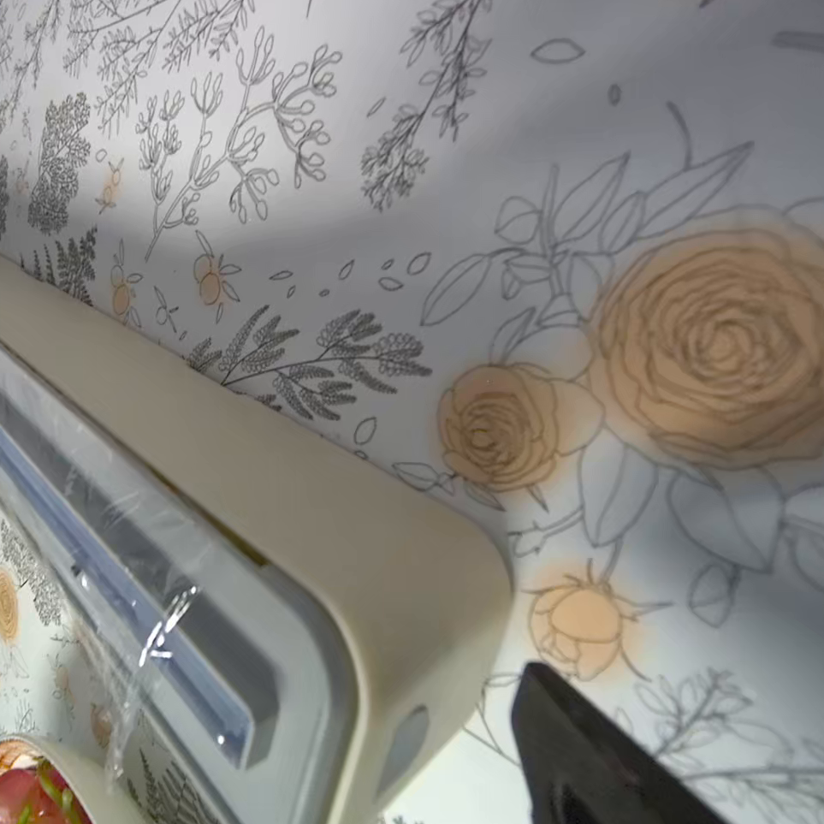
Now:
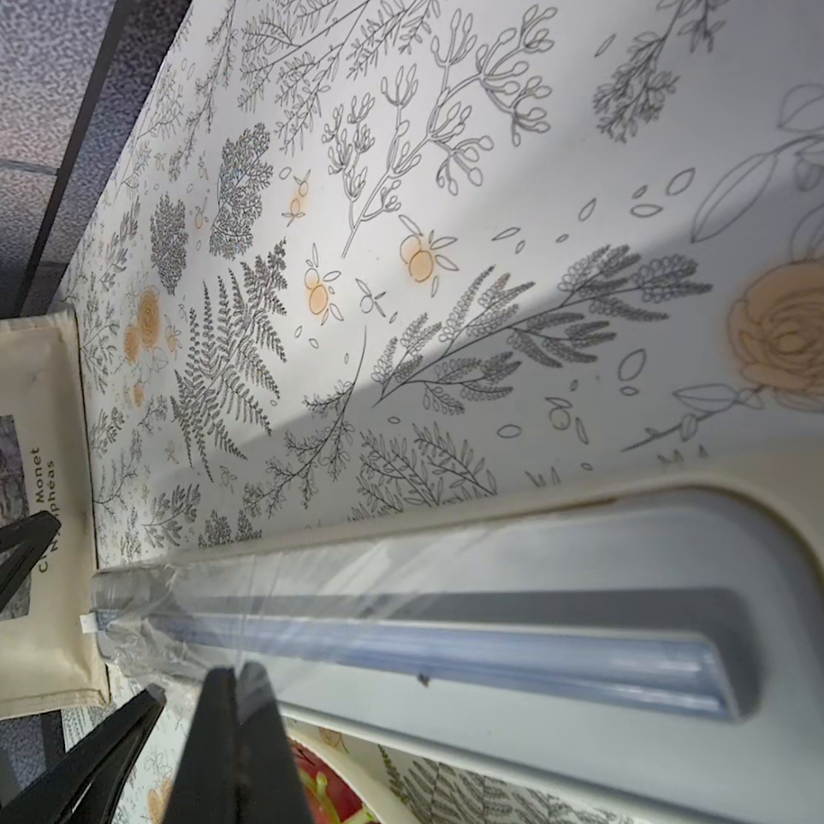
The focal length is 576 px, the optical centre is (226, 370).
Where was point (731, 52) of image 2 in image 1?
[469, 147]
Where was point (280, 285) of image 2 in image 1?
[88, 275]
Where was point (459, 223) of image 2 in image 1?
[245, 254]
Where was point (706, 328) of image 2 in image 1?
[422, 409]
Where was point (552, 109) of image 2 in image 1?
[328, 158]
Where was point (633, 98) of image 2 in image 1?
[392, 168]
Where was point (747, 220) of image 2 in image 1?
[462, 315]
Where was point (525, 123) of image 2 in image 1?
[306, 167]
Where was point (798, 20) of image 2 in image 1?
[521, 131]
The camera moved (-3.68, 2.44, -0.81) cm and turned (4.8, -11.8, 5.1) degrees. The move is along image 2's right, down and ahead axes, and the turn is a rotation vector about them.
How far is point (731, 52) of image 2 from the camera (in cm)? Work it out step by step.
In image 1: (469, 147)
Lens distortion: small, but non-square pixels can throw off triangulation
Depth: about 13.1 cm
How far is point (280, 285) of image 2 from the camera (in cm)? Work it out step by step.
In image 1: (88, 275)
Lens distortion: small
Without the rotation = (88, 275) rotated by (-4.8, 11.8, -5.1) degrees = (204, 333)
Parallax in x = 204 - 280 = -76 px
Pixels from centre = 204 - 226 = -22 px
Depth = (focal length * move right - pixels from centre * move ahead) / parallax = (576 * (-3.68) - (-22) * (-0.81)) / (-76) = (-2119.68 - 17.82) / (-76) = -2137.5 / (-76) = 28.1 cm
